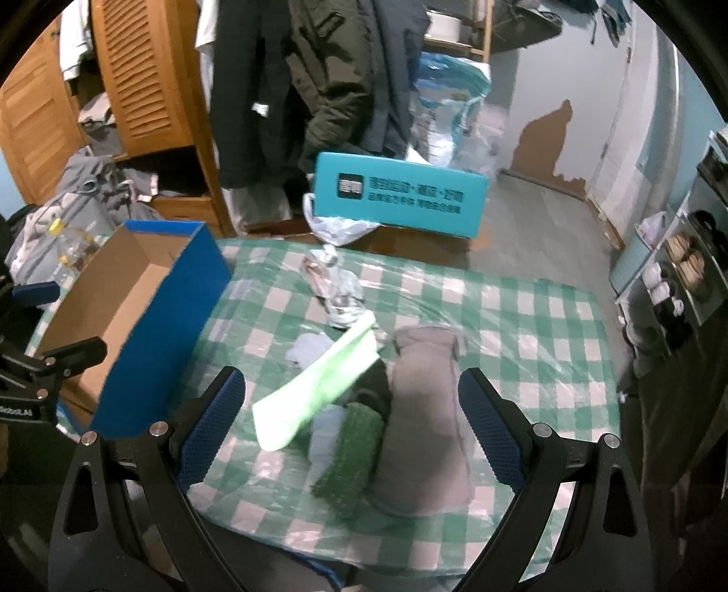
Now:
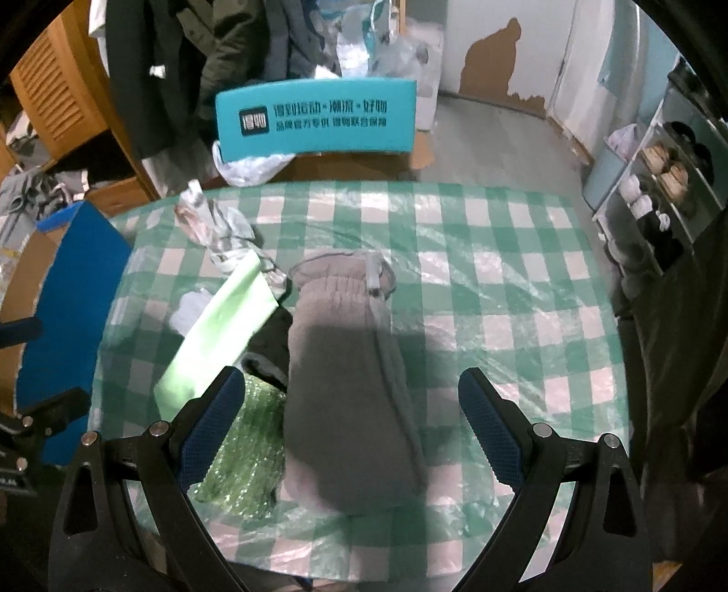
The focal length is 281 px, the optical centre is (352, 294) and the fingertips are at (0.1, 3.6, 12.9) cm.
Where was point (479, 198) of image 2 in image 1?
[529, 292]
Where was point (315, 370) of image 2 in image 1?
[411, 408]
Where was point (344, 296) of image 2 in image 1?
[436, 357]
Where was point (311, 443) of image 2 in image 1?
[402, 458]
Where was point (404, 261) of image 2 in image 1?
[470, 336]
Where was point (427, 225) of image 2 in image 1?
[488, 310]
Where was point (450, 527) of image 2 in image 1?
[482, 531]
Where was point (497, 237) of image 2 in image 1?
[537, 324]
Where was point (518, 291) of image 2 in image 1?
[547, 366]
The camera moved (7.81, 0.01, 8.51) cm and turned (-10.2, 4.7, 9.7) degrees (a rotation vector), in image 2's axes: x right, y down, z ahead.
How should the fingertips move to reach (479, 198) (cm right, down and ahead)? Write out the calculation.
Match in image 1: (529, 292)
Lens distortion: too large to triangulate
Depth ~ 29.4 cm
Right of the camera ~ 15.0 cm
Down from the camera ~ -11.4 cm
From the fingertips = (right, down, depth) - fingertips = (15.0, -11.4, 29.4) - (0.1, 3.6, 12.9) = (14.9, -15.0, 16.5) cm
Is that point where the fingertips would close? no
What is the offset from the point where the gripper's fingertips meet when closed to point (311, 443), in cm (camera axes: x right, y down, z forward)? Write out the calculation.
Match in image 1: (402, 458)
Lens distortion: too large to triangulate
Depth ~ 17.7 cm
Right of the camera ~ -2.9 cm
Down from the camera ~ 10.5 cm
From the fingertips = (right, down, depth) - fingertips = (-2.9, 10.5, 17.7) - (0.1, 3.6, 12.9) = (-3.0, 6.9, 4.8) cm
Is that point where the fingertips would close? no
